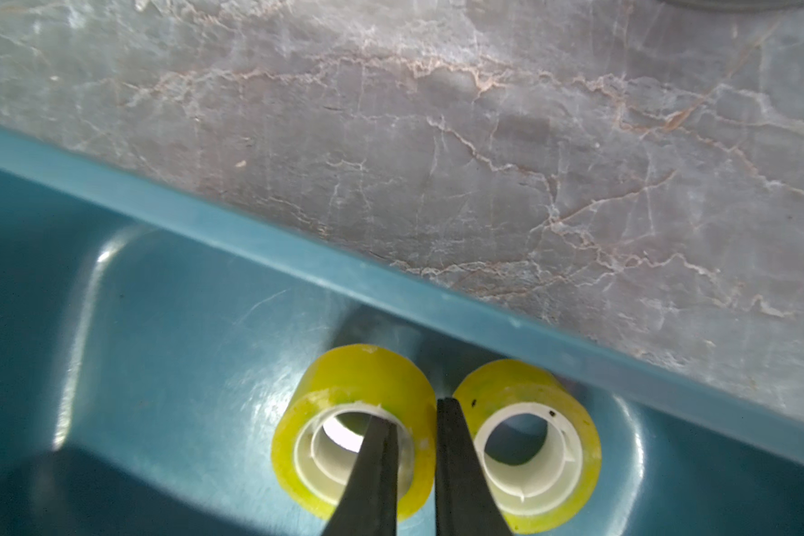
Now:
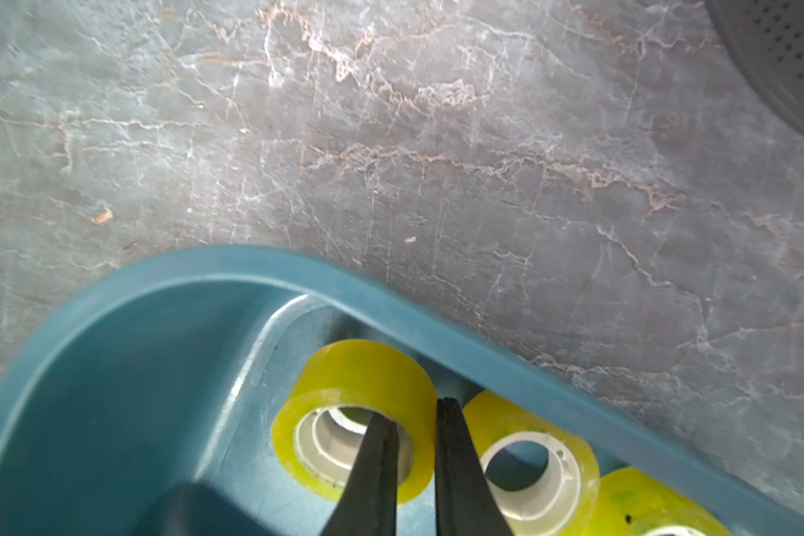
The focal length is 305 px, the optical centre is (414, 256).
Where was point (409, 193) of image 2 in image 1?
[230, 115]
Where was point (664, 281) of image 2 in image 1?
[505, 164]
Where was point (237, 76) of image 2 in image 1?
[37, 23]
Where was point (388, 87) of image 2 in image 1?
[190, 8]
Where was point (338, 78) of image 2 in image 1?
[138, 7]
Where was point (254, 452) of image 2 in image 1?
[118, 409]
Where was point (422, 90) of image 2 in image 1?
[225, 5]
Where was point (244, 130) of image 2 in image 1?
[54, 77]
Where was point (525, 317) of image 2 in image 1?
[370, 225]
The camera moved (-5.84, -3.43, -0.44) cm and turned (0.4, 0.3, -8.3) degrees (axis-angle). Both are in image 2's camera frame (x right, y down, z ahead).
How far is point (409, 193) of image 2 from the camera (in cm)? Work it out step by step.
In image 1: (230, 115)
Lens distortion: small, but non-square pixels can throw off triangulation
Depth ≈ 11.6 cm
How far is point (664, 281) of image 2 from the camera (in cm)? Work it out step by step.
In image 1: (505, 164)
Lens distortion: small
With the camera's turn undone = (505, 164) rotated by (-0.4, -0.3, 8.3) degrees = (515, 180)
Parallax in x = 515 − 664 = -149 px
Pixels from centre = 515 − 414 = 101 px
Depth = (focal length × move right − pixels from centre × move ahead) ÷ parallax = (305 × (-5.84) − 101 × (-0.44)) ÷ (-149) = (-1781.2 − (-44.44)) ÷ (-149) = -1736.76 ÷ (-149) = 11.7 cm
